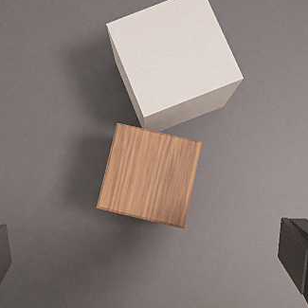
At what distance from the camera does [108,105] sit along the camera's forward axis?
0.731ft

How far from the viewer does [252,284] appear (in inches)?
8.25

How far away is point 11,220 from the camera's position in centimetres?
21.3

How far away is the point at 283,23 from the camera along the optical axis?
0.756 feet

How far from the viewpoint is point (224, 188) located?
21.6 cm

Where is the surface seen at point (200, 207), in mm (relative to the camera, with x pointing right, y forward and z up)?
(26, 215, -31)

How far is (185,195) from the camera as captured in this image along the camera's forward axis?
174 millimetres

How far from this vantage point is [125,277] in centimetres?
20.9

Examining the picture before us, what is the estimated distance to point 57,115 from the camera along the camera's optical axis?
22.2cm

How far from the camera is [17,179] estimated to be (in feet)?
0.71

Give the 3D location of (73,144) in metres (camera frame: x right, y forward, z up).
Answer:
(-0.047, 0.219, 0.006)
